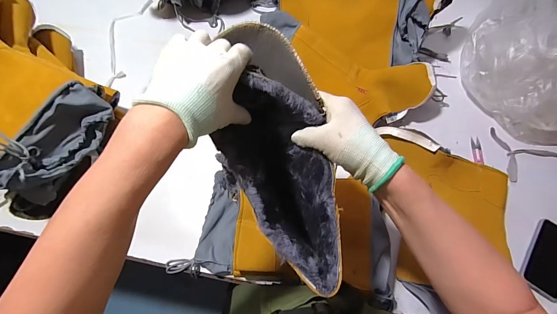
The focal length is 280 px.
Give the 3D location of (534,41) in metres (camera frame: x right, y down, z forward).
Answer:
(0.537, -0.242, 0.576)

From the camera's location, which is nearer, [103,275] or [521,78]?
[103,275]

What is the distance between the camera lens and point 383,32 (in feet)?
2.157

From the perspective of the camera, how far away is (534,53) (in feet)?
1.905

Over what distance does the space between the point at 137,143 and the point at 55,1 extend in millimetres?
1001

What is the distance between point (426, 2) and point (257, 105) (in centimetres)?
55.7

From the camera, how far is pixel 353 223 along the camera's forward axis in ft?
1.727

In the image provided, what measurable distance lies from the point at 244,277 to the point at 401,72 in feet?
1.919

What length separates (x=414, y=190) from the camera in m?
0.270

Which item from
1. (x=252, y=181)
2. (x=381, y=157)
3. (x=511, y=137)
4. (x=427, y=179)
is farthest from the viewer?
(x=511, y=137)

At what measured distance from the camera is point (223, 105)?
0.878 ft

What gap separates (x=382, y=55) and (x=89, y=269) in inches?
27.33

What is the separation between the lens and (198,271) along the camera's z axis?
597 mm

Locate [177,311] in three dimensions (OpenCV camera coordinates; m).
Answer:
(-0.472, 0.722, 1.290)

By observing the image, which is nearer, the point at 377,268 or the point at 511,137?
the point at 377,268

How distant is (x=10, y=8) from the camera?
1.897 feet

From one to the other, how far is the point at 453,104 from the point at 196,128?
2.393 feet

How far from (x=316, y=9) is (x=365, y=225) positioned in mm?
512

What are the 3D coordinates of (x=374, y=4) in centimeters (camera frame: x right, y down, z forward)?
(22.3, -35.6, 64.3)

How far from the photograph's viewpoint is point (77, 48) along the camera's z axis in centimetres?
80.1

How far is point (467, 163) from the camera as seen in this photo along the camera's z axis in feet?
1.924

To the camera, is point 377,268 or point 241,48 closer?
point 241,48

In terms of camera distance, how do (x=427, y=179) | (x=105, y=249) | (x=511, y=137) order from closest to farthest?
(x=105, y=249)
(x=427, y=179)
(x=511, y=137)
